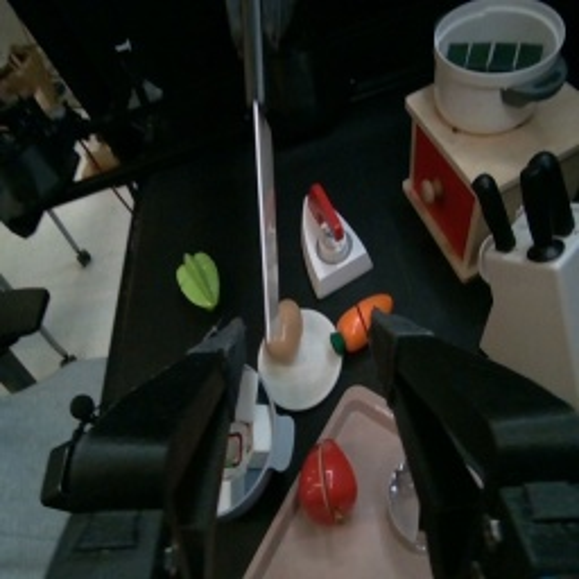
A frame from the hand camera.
### Find a white pot. Give the pixel, then the depth in cm. If it isn't there, say "NOT_FOUND".
(498, 57), 36.5 cm

### Estimate the true distance between pixel (399, 225) and pixel (428, 480). [cm]
41.8 cm

### Point to the knife block, then give the depth in cm. If it isn't there, say "NOT_FOUND".
(539, 272), 27.4 cm

